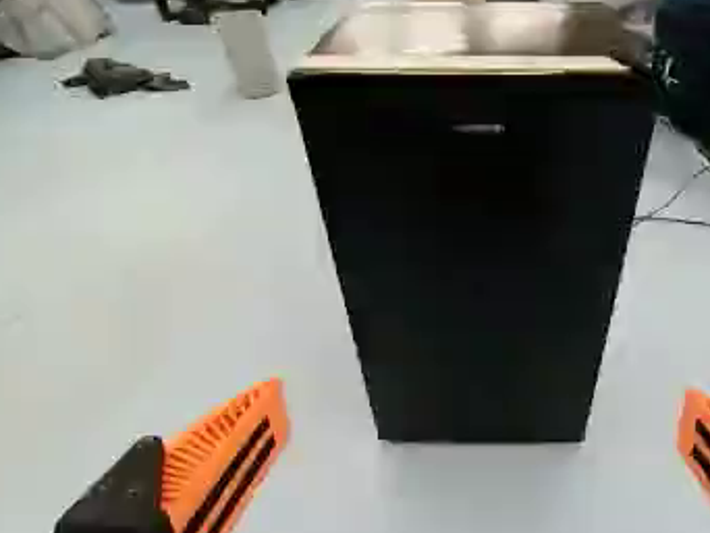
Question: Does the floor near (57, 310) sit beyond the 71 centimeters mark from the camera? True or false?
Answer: true

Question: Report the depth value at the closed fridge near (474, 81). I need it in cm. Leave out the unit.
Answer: 57.8

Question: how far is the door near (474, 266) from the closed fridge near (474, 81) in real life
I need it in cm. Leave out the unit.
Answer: 27.1

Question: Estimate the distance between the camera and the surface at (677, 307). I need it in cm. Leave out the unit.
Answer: 121.1

